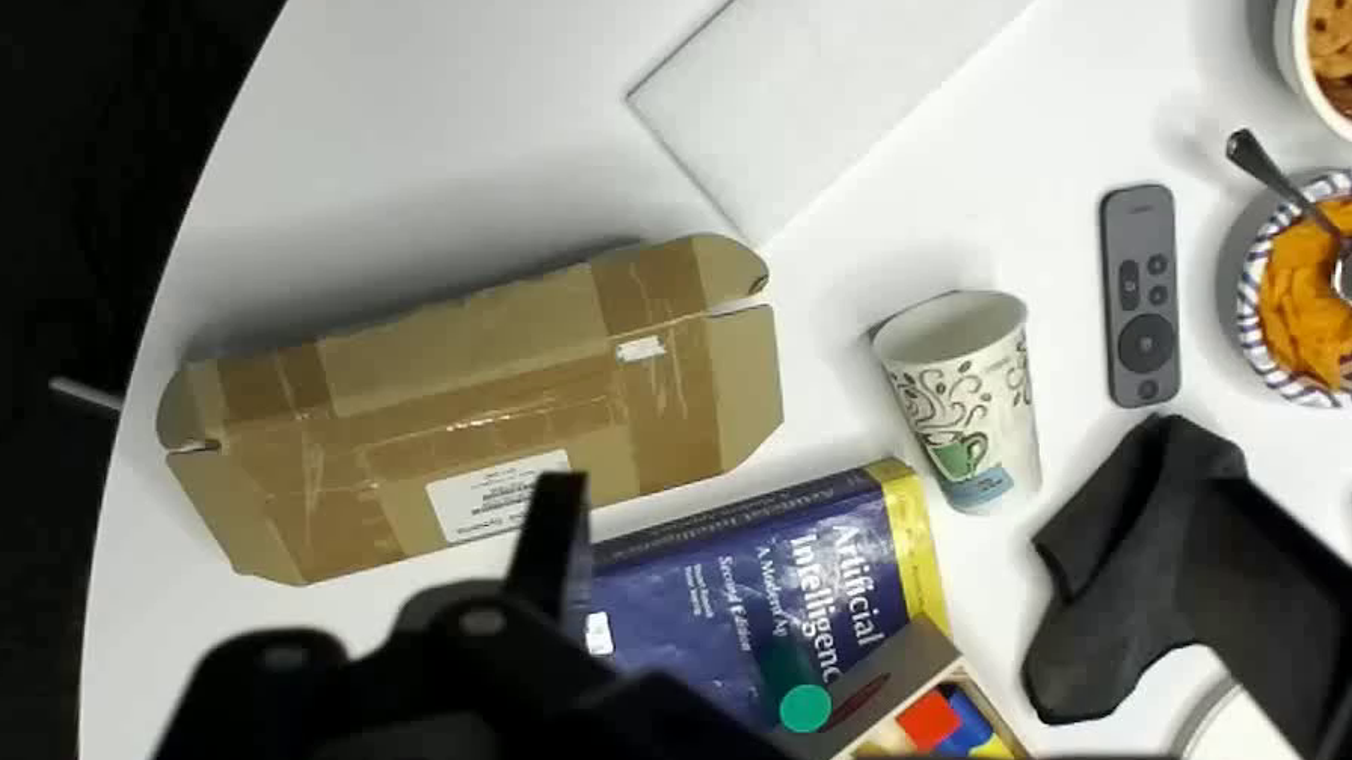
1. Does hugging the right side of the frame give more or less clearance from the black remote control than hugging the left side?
less
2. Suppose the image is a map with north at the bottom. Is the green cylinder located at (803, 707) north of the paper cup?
yes
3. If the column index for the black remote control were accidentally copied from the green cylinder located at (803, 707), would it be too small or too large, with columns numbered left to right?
too small
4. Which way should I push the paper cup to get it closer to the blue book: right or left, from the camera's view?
left
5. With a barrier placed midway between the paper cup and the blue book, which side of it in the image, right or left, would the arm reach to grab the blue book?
left
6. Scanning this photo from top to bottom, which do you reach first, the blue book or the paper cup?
the paper cup
